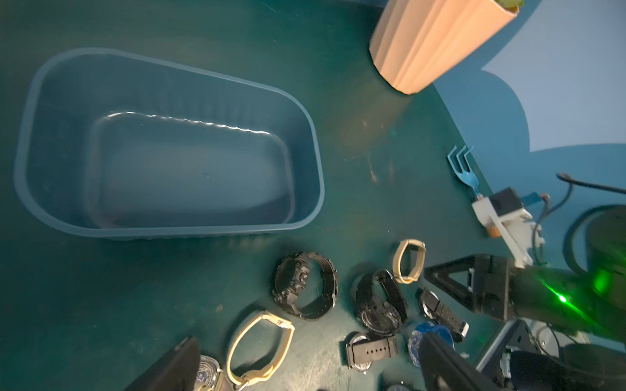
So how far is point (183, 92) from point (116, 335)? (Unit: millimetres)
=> 225
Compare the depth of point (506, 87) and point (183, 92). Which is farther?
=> point (506, 87)
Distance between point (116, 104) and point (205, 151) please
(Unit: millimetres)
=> 87
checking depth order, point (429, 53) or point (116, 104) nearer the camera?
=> point (116, 104)
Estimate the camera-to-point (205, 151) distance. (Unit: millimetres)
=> 267
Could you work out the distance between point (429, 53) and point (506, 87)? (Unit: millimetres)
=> 244
